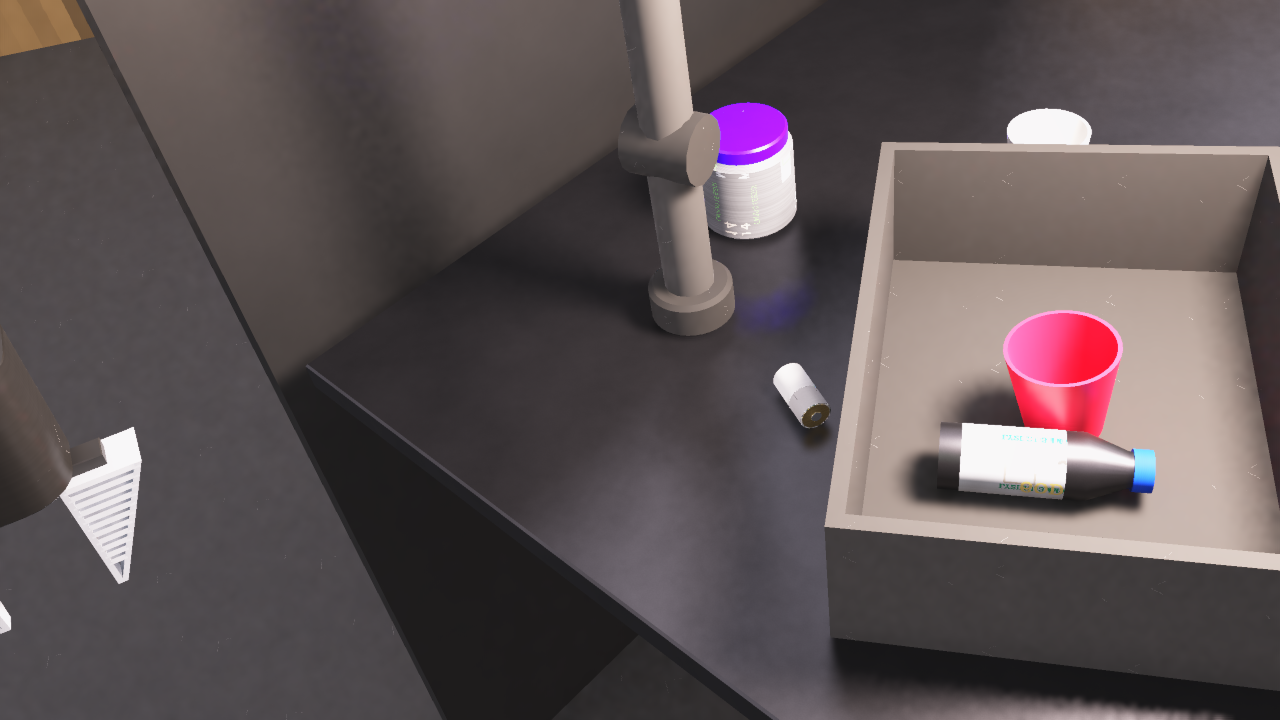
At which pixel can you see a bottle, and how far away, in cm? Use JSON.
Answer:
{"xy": [1038, 463], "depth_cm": 80.9}

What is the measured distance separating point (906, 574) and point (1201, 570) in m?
0.163

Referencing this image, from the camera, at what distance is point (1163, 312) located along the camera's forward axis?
95.3 cm

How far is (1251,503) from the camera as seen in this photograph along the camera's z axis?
2.662ft

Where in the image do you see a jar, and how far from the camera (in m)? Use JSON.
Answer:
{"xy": [751, 173], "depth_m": 1.040}

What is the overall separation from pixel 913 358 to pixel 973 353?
0.156 ft

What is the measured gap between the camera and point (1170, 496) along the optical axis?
825mm

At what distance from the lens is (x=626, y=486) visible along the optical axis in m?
0.905

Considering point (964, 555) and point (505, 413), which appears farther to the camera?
point (505, 413)

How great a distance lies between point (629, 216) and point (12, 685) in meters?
1.480

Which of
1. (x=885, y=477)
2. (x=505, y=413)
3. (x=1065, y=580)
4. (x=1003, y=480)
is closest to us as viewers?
(x=1065, y=580)

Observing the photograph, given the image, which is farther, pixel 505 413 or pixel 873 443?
pixel 505 413

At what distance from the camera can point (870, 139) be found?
46.69 inches

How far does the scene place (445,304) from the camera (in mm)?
1094

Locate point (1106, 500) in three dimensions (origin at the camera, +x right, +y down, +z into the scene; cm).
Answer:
(32.9, 9.9, 83.0)

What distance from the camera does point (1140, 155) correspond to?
0.918 meters

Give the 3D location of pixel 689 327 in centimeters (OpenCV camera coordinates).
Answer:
(4.2, -2.8, 100.4)

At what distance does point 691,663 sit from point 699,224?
0.352 metres

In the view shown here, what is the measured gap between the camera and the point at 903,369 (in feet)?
3.111
